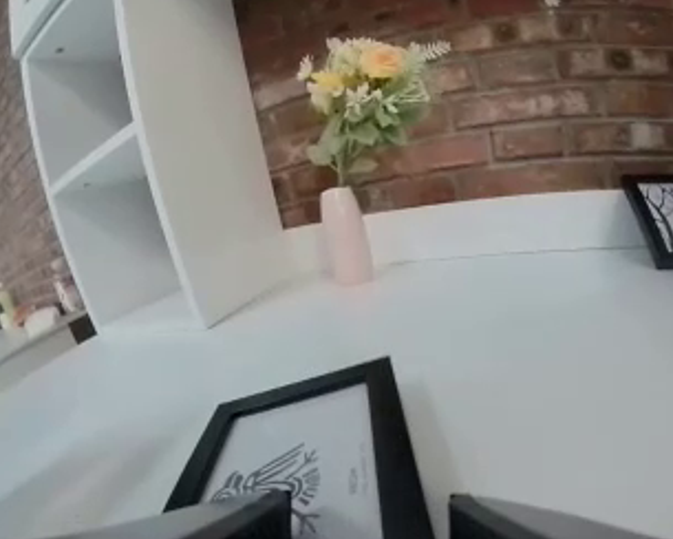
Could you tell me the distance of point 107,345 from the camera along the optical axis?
43.2 cm

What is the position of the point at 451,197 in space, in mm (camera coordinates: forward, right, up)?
(527, 184, 121)

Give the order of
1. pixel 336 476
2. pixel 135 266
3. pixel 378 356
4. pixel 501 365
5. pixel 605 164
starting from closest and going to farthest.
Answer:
pixel 336 476 → pixel 501 365 → pixel 378 356 → pixel 605 164 → pixel 135 266

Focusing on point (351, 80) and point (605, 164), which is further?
point (605, 164)

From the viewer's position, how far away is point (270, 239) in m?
0.524

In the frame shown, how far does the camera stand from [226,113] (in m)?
0.458

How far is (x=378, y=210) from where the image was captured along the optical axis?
22.84 inches

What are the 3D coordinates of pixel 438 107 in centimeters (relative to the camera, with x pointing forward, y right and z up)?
(49.7, 15.4, 25.9)

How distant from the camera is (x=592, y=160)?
42.5 centimetres

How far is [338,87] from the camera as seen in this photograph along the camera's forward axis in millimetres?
355

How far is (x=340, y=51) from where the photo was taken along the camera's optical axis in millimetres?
356

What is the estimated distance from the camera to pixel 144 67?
0.335 meters

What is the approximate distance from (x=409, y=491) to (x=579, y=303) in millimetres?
235

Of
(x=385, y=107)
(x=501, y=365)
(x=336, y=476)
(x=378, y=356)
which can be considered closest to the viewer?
(x=336, y=476)

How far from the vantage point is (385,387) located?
18.7 centimetres

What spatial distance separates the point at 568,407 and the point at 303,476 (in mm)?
141

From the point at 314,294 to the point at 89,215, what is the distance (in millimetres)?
415

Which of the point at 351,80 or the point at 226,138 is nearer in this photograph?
the point at 351,80

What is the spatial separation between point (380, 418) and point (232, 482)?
0.261ft

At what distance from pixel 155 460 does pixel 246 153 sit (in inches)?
16.96

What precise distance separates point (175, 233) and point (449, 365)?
317mm

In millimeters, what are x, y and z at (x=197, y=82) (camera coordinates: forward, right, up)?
(410, -182, 247)
